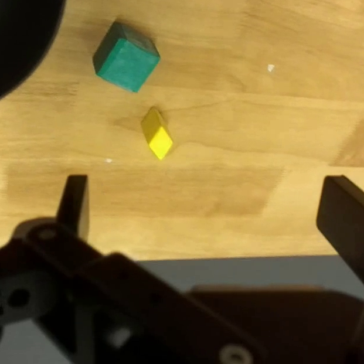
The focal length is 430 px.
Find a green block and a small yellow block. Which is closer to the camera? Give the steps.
Green block: at (130, 62), depth ≈ 29.1 cm
Small yellow block: at (157, 132), depth ≈ 33.2 cm
Compare the depths: 29.1 < 33.2
Closer to the camera: green block
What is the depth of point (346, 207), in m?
0.14
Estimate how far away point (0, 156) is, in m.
0.35
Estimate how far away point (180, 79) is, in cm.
33.7
